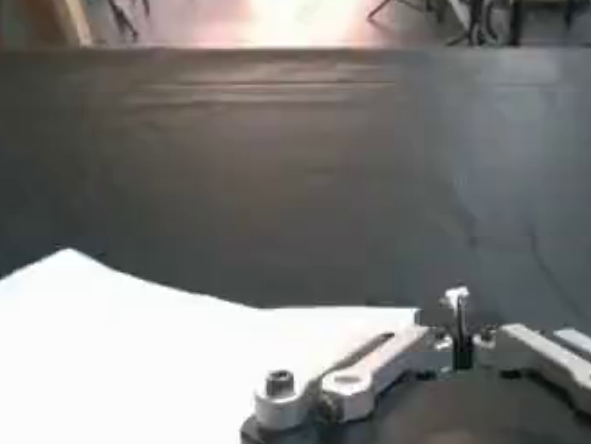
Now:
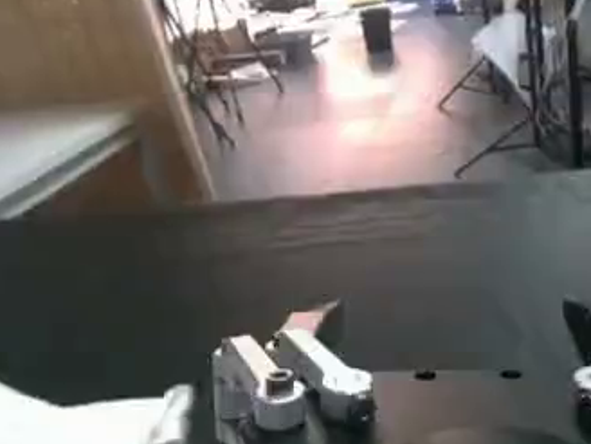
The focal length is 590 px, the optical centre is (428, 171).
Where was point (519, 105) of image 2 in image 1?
[454, 24]
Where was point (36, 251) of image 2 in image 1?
out of view
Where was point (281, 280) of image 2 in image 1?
[135, 143]
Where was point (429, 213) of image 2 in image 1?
[355, 79]
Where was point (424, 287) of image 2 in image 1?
[341, 164]
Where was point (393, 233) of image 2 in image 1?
[304, 98]
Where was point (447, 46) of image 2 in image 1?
out of view
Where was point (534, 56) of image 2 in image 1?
out of view
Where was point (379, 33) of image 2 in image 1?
out of view
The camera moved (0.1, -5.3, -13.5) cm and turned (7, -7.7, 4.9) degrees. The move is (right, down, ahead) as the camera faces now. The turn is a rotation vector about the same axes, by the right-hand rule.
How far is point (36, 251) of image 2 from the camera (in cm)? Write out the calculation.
Match in image 1: out of view, so can't triangulate
Depth by eye ≈ 62.7 cm
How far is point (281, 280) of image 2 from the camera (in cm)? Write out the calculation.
Match in image 1: (135, 143)
Lens distortion: small
Without the rotation = (135, 143) rotated by (-7, 7.7, -4.9) degrees = (229, 235)
Disparity in x = 229 - 281 = -52 px
Pixels from centre = 229 - 428 = -199 px
Depth = (focal length × move right - pixels from centre × move ahead) / disparity = (590 × 0.1 - (-199) × (-13.5)) / (-52) = (59 - 2686.5) / (-52) = -2627.5 / (-52) = 50.5 cm
